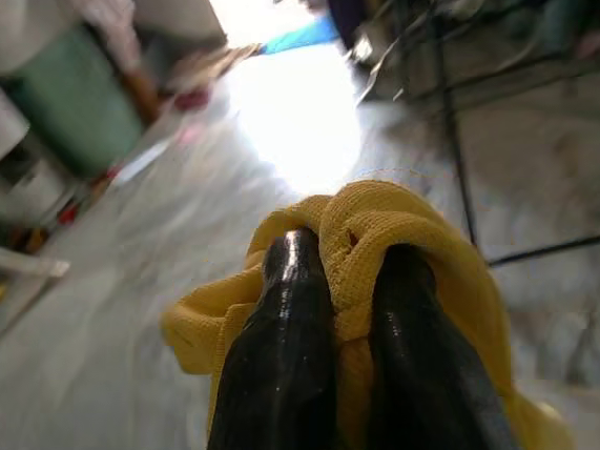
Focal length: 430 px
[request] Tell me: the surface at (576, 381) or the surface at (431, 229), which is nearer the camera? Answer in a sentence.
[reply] The surface at (431, 229) is closer.
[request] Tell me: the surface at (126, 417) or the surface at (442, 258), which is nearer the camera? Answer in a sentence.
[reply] The surface at (442, 258) is closer.
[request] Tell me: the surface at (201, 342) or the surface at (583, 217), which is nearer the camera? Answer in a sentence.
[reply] The surface at (201, 342) is closer.
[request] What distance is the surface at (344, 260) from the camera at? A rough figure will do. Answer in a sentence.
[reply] I'd say 7 cm.
